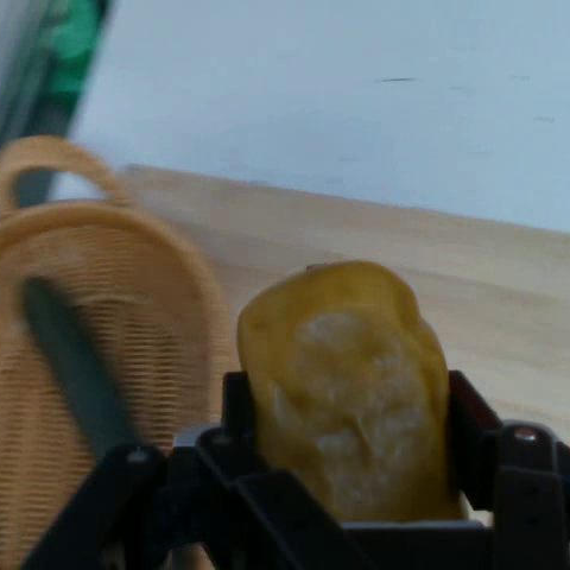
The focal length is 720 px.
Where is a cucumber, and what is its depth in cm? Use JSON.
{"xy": [63, 335], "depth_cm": 49.5}
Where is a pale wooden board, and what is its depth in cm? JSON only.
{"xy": [501, 287], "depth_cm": 44.9}
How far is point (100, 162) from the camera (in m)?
0.469
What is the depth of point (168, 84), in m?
0.632
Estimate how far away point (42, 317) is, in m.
0.514
